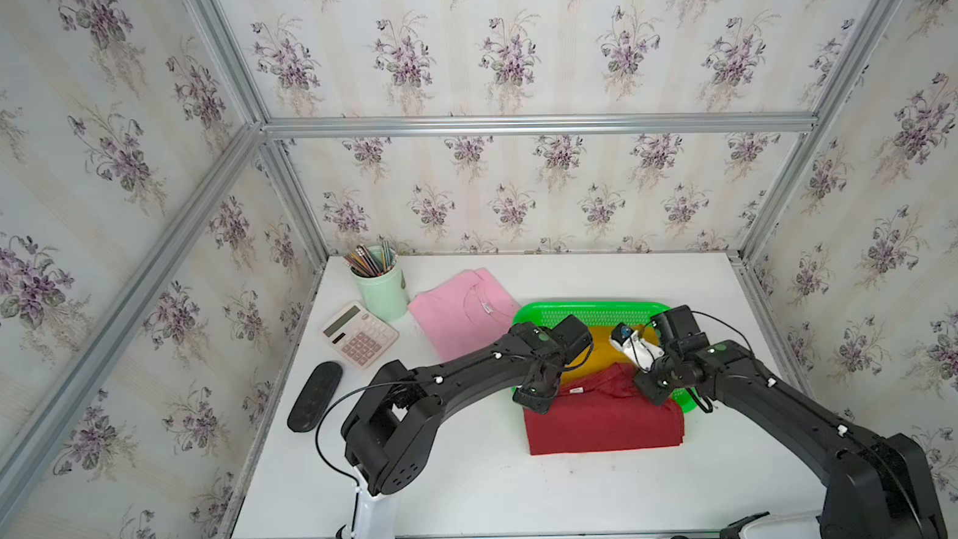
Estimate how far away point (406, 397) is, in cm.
53.4
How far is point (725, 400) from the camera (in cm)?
59.0
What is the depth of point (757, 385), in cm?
55.7
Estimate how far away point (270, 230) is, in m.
1.040
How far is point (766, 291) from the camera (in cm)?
120.6
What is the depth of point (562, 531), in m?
0.793
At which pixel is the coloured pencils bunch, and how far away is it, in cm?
(363, 262), 102.5 cm
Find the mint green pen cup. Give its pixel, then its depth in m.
(385, 296), 1.046 m
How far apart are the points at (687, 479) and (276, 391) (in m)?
0.903
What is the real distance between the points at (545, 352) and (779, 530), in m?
0.375
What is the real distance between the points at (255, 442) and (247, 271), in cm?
36.2
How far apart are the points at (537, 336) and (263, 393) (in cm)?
71.2
